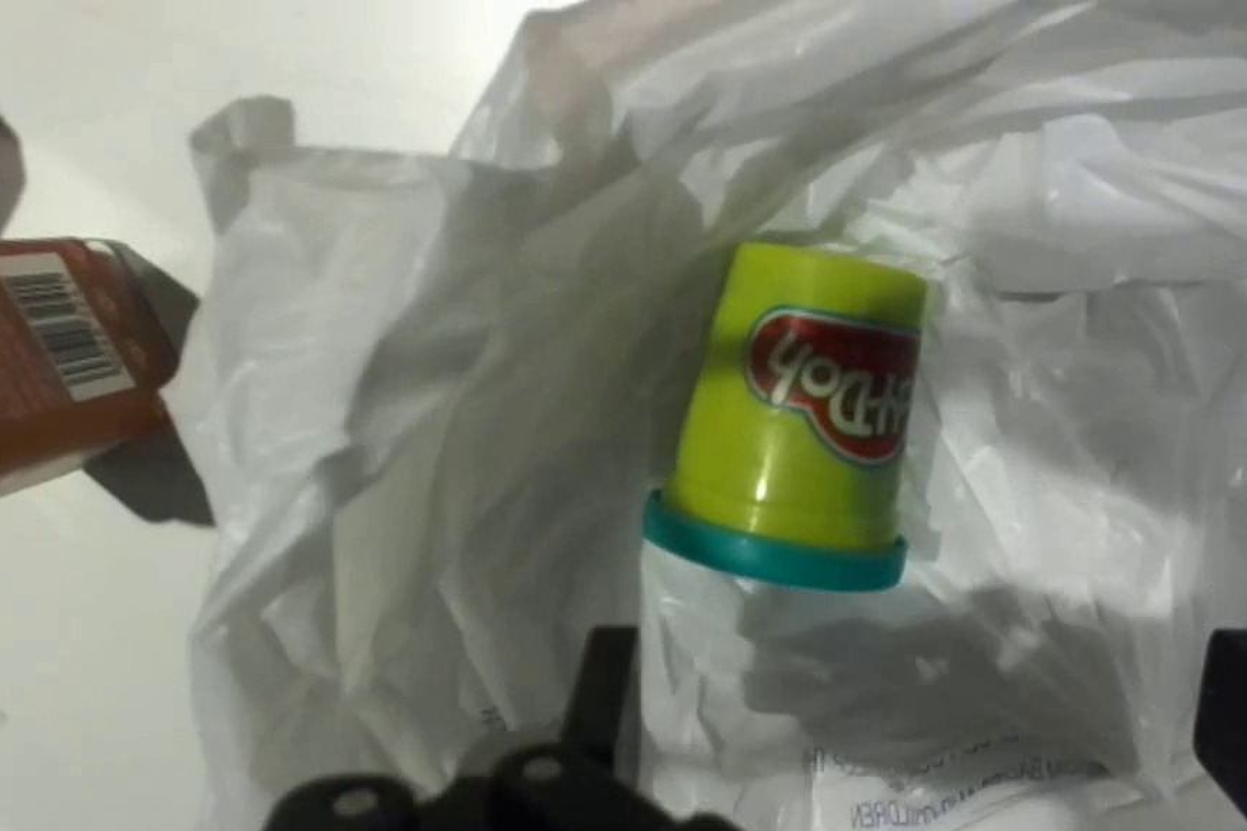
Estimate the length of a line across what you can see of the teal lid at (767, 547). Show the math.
Actual size ≈ 4.7 cm
Opposite edges: (645, 523), (900, 573)
Size in pixels = sqrt((900 - 645)^2 + (573 - 523)^2) = 260 px
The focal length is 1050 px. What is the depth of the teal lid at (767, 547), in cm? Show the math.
Depth = focal length * actual size / size in pixels = 1050 * 4.7 / 260 = 19.0 cm
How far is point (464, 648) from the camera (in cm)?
22.3
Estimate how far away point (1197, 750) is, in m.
0.16
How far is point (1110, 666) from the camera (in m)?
0.22
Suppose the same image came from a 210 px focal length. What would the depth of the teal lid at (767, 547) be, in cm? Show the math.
Depth = focal length * actual size / size in pixels = 210 * 4.7 / 260 = 3.8 cm
